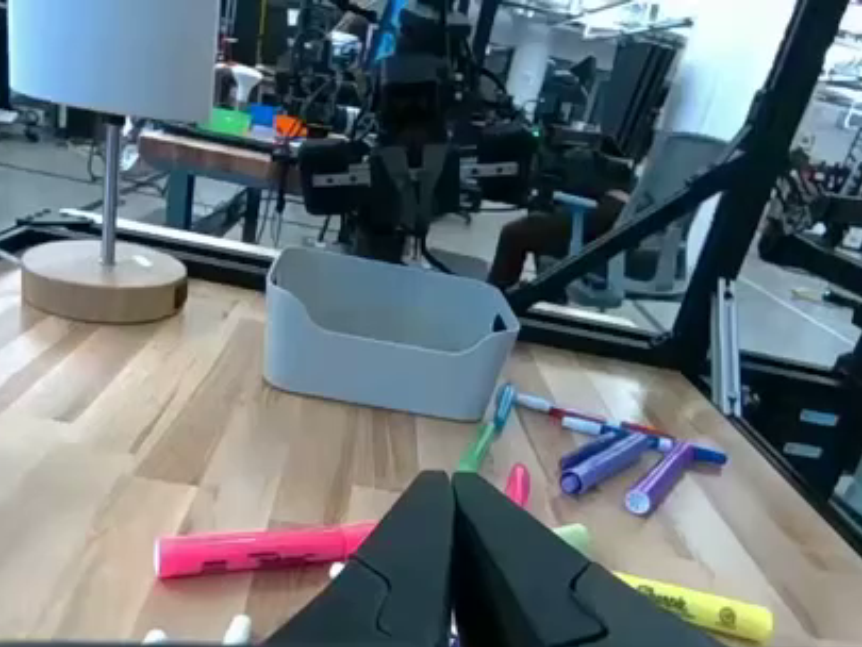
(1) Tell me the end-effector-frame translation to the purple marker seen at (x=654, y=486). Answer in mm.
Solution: Right: 170 mm, down: 174 mm, forward: 336 mm
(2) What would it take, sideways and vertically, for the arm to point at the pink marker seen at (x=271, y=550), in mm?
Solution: Left: 73 mm, down: 136 mm
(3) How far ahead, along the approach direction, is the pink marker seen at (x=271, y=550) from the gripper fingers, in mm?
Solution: 197 mm
